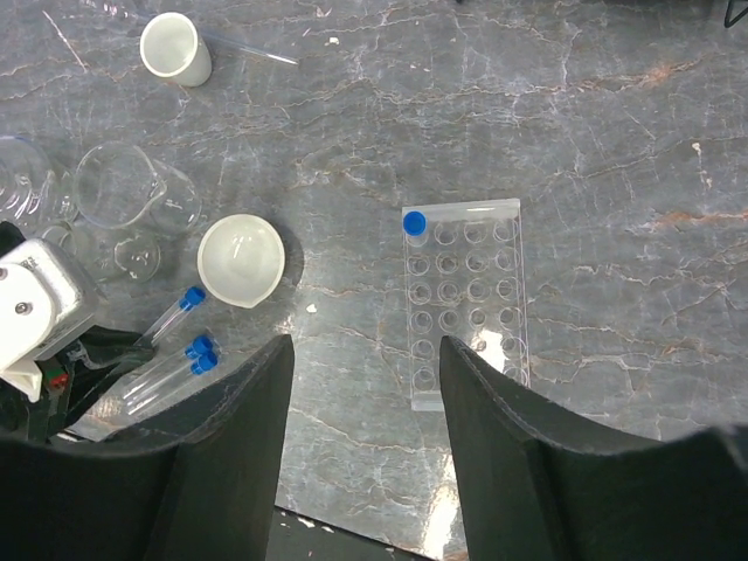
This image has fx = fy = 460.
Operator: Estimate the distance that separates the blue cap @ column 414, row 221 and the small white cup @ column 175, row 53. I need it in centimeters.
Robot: 24 cm.
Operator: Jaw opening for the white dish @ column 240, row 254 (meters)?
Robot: 0.06 m.
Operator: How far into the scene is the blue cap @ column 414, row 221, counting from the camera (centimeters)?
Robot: 24 cm.
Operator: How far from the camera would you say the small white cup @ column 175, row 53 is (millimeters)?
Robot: 337 mm.
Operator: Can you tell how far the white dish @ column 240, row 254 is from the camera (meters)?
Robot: 0.33 m.
